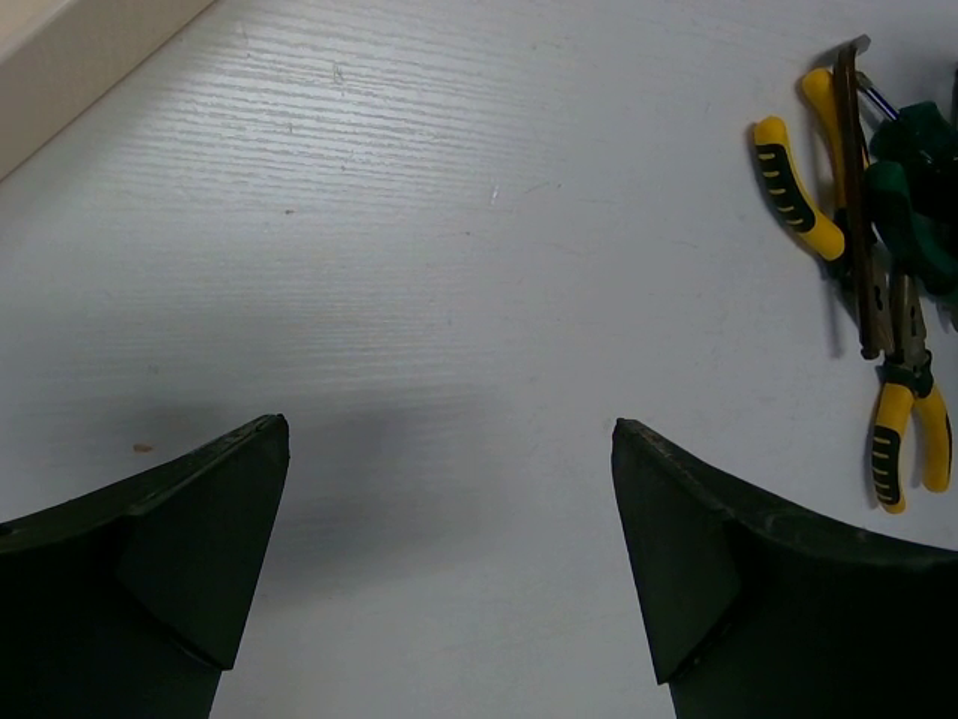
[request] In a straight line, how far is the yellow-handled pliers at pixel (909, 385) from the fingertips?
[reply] ~327 mm
